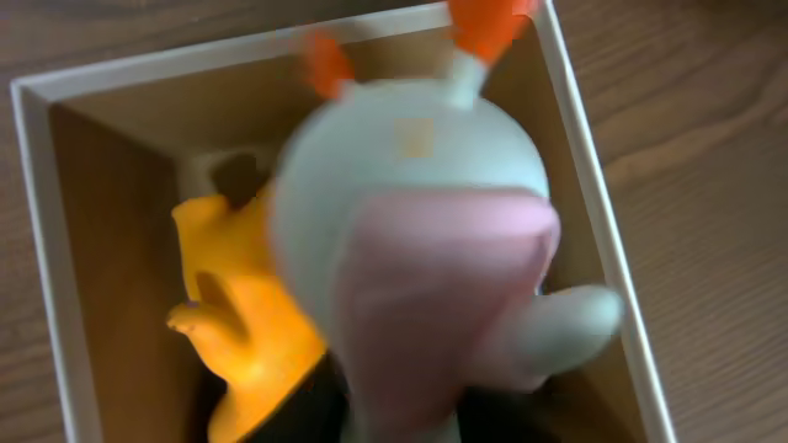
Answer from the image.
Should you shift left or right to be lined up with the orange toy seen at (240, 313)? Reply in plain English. I'd say left.
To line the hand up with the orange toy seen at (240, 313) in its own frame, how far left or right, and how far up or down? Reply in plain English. You'd move 64 millimetres to the left and 34 millimetres down.
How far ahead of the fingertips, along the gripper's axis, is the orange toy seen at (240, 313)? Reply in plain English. 61 millimetres ahead.
